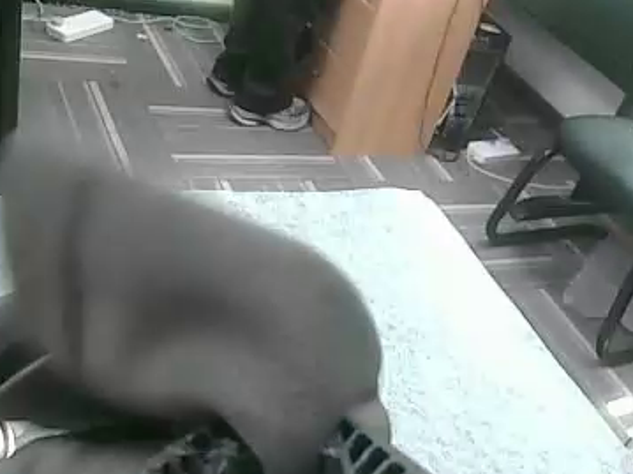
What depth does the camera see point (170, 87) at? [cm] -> 224 centimetres
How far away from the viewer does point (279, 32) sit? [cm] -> 209 centimetres
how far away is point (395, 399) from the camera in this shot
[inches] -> 22 inches
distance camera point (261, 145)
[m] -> 2.14 metres
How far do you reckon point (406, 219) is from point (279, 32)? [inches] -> 58 inches
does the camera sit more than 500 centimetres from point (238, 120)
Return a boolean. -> false
